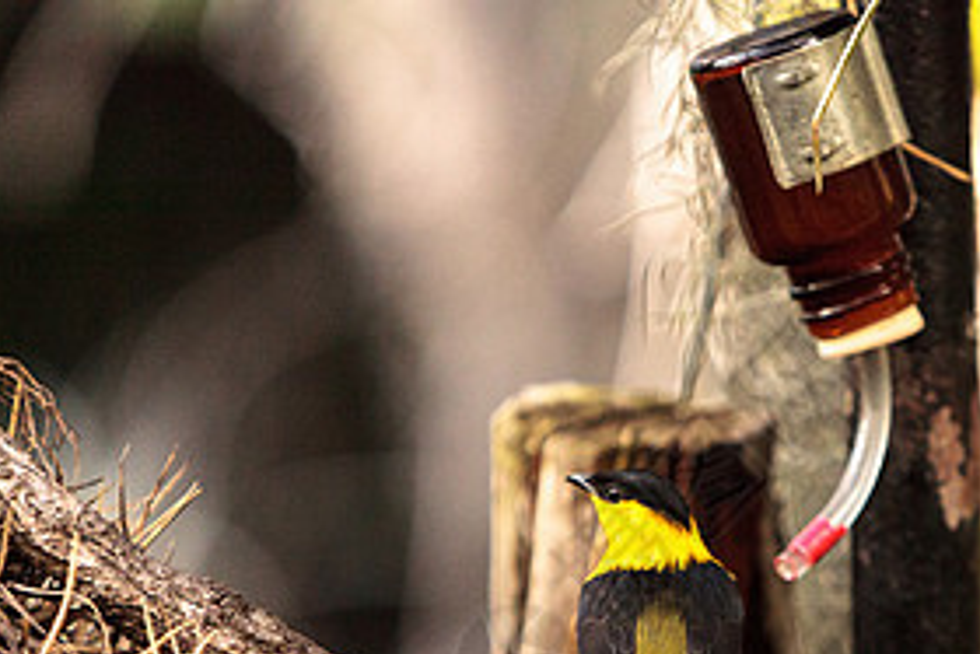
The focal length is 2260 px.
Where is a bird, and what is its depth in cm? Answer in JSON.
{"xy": [656, 627], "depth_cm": 57.6}
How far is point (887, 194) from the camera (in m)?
0.614
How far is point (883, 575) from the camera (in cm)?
70.7
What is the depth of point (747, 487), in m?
0.756
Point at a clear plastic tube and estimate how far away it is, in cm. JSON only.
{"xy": [852, 470], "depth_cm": 64.4}
